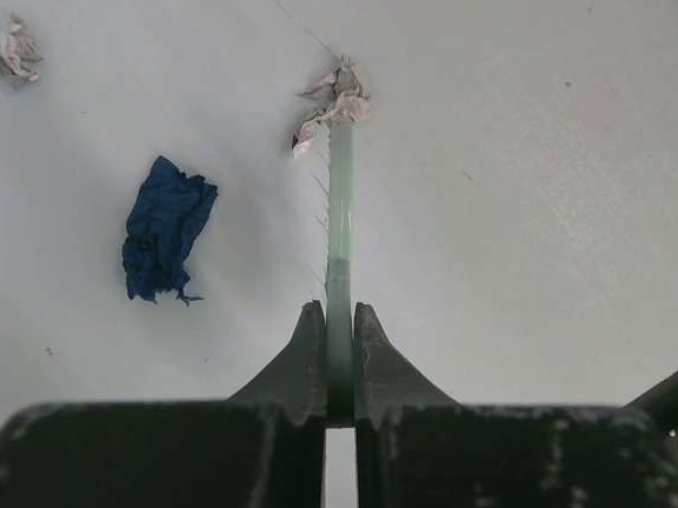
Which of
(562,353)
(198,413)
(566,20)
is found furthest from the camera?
(562,353)

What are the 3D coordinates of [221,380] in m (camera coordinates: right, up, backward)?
(-0.100, -0.108, -0.396)

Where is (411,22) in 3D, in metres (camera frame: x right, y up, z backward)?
(0.056, 0.180, -0.351)

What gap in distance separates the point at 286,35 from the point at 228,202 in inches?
5.49

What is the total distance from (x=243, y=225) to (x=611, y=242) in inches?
11.81

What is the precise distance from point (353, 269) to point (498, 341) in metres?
0.14

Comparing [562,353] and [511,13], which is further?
[562,353]

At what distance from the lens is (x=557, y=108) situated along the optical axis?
1.156 ft

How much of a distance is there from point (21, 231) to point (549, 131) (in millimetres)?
438

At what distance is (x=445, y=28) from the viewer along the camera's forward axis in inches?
13.77

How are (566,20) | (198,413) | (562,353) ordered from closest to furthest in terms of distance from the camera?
(198,413) < (566,20) < (562,353)

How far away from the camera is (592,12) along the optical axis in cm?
34.1

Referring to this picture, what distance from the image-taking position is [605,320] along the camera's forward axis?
37.2 cm

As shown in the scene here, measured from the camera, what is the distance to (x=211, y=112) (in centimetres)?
36.8

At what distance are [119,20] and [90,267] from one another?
200 millimetres

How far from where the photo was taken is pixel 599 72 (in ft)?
1.14

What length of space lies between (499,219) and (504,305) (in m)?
0.07

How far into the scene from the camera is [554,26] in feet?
1.13

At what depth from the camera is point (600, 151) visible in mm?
354

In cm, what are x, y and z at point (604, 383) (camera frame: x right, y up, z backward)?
(22.4, -11.0, -37.8)

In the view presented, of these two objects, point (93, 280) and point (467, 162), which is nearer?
point (467, 162)

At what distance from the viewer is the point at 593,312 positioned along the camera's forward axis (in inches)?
14.62

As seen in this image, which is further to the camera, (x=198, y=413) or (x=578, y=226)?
(x=578, y=226)
